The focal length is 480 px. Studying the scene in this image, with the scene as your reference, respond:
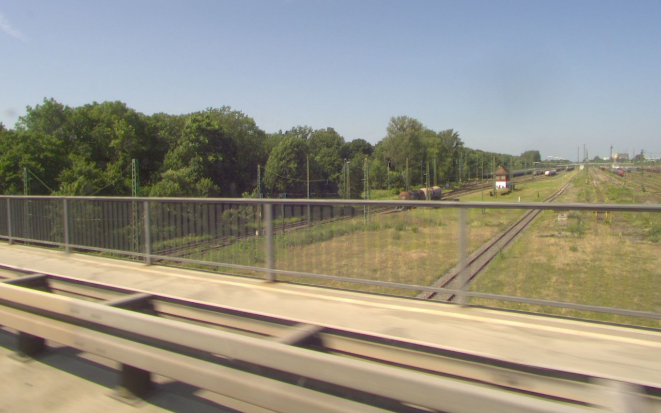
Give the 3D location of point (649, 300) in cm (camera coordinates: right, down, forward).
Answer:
(2292, 645, 3602)

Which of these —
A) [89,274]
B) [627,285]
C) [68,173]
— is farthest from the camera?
[68,173]

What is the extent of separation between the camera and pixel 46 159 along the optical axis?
241 ft

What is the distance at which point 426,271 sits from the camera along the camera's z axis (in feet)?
152

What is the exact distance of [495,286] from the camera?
40.1 metres

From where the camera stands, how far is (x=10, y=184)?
6521cm

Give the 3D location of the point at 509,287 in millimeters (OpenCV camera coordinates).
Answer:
(14308, 6259, 39525)

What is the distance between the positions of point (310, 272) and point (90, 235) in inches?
1545

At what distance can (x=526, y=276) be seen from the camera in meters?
42.9

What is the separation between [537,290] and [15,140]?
7407 centimetres

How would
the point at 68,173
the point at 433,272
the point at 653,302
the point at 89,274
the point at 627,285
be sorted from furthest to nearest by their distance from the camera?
the point at 68,173 → the point at 433,272 → the point at 627,285 → the point at 653,302 → the point at 89,274

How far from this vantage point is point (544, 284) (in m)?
40.7

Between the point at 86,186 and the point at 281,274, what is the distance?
44.4 metres

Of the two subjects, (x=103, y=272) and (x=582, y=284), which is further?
(x=582, y=284)

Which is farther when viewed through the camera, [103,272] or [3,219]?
[3,219]

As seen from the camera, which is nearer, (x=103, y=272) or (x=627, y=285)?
(x=103, y=272)

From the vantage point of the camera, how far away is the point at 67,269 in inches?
273

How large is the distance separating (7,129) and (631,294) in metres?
82.0

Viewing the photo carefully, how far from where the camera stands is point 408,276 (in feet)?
144

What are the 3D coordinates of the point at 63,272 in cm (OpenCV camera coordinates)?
(-387, 92, 672)

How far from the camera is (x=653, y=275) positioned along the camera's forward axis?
44.2 metres

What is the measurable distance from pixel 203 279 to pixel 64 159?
46691 mm

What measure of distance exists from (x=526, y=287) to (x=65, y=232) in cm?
3726
